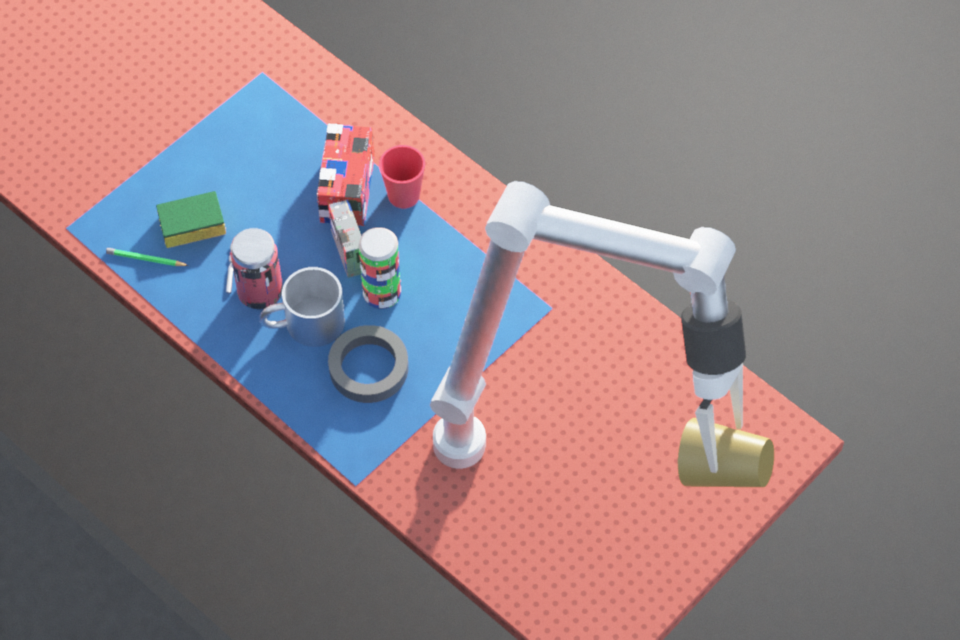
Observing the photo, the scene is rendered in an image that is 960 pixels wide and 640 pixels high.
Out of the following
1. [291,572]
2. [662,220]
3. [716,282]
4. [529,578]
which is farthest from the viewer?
[662,220]

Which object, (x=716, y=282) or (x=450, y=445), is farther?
(x=450, y=445)

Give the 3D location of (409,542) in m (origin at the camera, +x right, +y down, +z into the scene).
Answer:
(-0.093, 0.294, 3.049)

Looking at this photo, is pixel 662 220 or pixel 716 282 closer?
pixel 716 282

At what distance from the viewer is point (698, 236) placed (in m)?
2.644

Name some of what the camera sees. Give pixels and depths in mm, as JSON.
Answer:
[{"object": "cup", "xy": [402, 174], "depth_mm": 3313}, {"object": "can", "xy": [380, 268], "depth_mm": 3126}]

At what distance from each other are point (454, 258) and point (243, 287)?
30.5cm

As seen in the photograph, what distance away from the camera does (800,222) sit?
4.327 m

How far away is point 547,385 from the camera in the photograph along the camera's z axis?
3.161m

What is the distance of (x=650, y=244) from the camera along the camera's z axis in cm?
260.5

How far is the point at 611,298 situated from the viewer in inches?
127.21

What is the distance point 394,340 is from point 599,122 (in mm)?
1385

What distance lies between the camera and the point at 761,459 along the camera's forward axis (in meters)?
2.761

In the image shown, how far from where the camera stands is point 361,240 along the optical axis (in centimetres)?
312.2

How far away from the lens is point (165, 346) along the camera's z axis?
4198 millimetres

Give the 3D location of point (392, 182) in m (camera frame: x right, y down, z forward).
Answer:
(-0.123, -0.193, 3.240)

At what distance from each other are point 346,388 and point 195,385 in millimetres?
1077

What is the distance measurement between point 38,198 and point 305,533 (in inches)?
36.77
